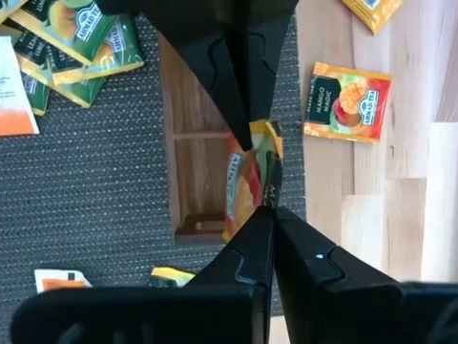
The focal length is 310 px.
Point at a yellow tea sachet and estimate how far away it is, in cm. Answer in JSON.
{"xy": [350, 92], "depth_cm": 28.8}
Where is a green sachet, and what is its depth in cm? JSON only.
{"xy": [69, 22], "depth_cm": 25.4}
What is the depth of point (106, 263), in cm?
30.4
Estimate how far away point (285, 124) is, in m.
0.293
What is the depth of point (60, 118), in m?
0.280
